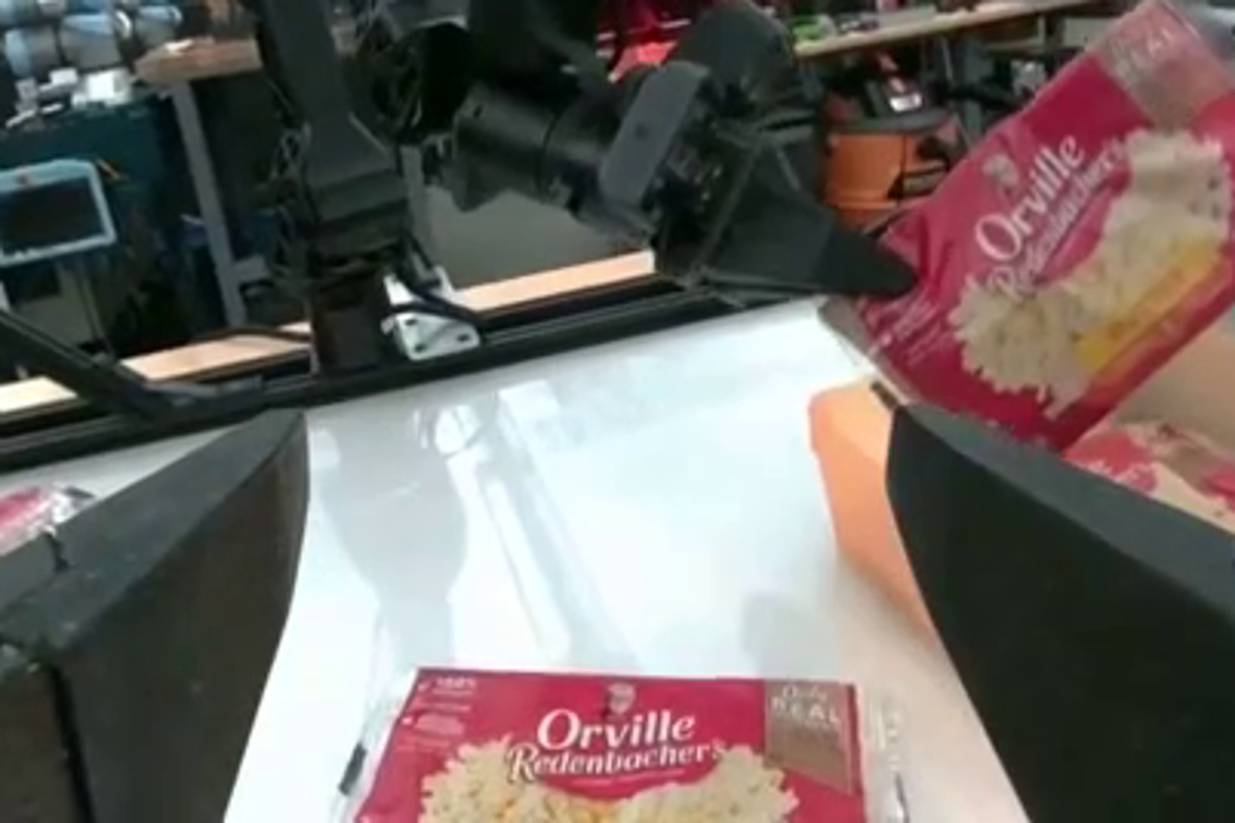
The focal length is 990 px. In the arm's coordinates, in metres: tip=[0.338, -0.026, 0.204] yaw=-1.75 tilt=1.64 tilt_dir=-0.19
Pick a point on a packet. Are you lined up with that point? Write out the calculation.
Packet: pixel (1132, 198)
Spot straight below the gripper: below the picture
Gap right in the picture ≈ 0.195 m
Gap up in the picture ≈ 0.228 m
Picture right, in the arm's axes = (cos(yaw), sin(yaw)) = (cos(-1.75), sin(-1.75)) = (-0.178, -0.984)
Picture up, in the arm's axes = (-sin(yaw), cos(yaw)) = (0.984, -0.178)
Move = gap right * picture right + gap up * picture up = 0.195 * (-0.178, -0.984) + 0.228 * (0.984, -0.178) = (0.190, -0.232) m
New position = tip + move = (0.338, -0.026) + (0.190, -0.232) = (0.528, -0.258) m
Distance to move = sqrt(0.190^2 + (-0.232)^2) = 0.300 m
Lined up (within 0.02 m)? 0.300 >= 0.02, so no
